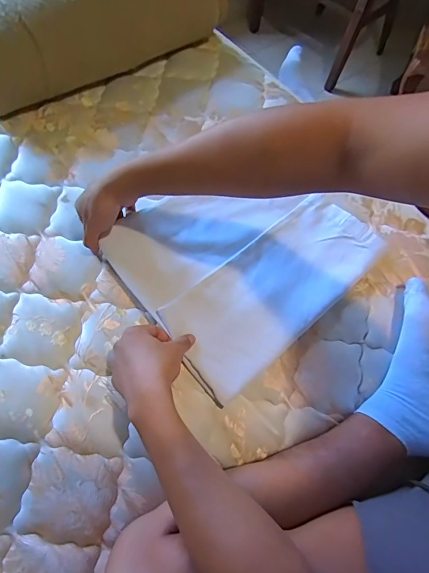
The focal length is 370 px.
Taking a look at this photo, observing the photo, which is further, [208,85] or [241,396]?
[208,85]

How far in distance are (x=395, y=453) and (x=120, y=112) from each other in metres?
0.71

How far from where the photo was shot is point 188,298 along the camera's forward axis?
1.686 ft

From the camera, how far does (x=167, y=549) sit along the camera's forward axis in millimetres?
319

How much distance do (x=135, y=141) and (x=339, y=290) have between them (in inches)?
17.25

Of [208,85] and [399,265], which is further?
[208,85]

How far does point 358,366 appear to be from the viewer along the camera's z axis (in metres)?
0.55

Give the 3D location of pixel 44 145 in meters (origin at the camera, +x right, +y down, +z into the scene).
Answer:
(-0.304, -0.242, 0.652)

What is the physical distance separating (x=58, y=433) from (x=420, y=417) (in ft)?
1.52

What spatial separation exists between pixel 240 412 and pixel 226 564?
208mm

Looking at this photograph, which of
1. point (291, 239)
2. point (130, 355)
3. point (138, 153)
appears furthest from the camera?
point (138, 153)

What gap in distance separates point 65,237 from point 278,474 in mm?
446

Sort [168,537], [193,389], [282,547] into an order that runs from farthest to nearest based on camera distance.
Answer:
[193,389] > [168,537] > [282,547]

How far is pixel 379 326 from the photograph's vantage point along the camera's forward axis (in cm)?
57.2

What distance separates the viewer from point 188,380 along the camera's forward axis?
48.5cm

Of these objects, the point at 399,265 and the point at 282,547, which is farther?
the point at 399,265

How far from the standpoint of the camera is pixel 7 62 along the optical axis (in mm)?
606

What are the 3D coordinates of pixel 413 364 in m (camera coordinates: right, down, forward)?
(0.263, 0.111, 0.518)

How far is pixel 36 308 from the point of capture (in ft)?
1.63

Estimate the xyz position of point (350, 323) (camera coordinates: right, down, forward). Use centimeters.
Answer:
(19.5, 6.2, 56.4)

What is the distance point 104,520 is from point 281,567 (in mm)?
222

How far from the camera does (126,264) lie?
1.664 feet

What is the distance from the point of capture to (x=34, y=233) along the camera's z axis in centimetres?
56.1
